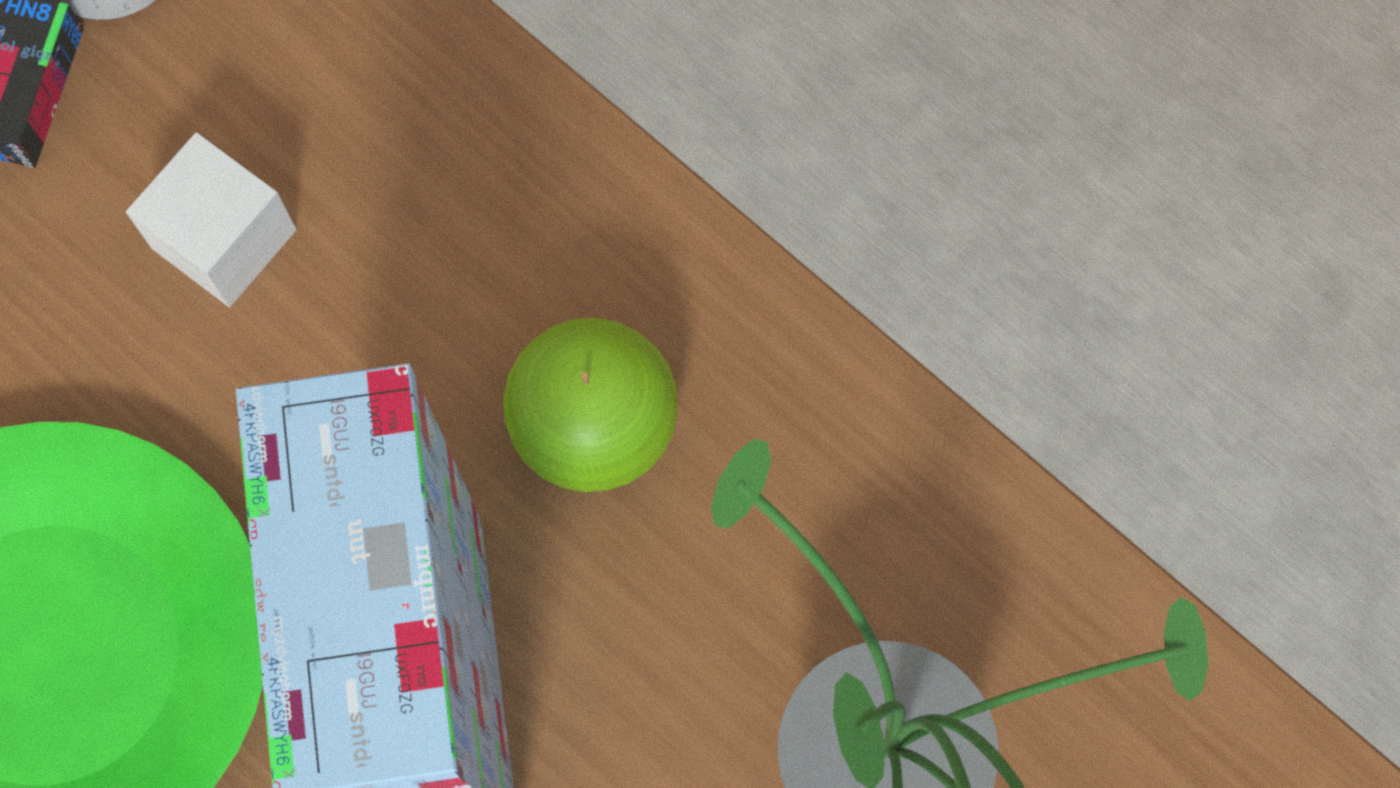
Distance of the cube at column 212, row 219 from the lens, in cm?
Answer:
Around 103 cm
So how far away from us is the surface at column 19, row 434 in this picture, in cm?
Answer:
Around 104 cm
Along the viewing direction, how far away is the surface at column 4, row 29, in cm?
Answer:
Around 108 cm
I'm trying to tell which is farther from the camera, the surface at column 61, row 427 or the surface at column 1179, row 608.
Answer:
The surface at column 61, row 427
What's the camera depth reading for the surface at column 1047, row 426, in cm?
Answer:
Around 182 cm
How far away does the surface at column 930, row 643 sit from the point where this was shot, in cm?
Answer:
Around 102 cm
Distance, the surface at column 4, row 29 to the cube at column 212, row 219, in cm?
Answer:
Around 15 cm
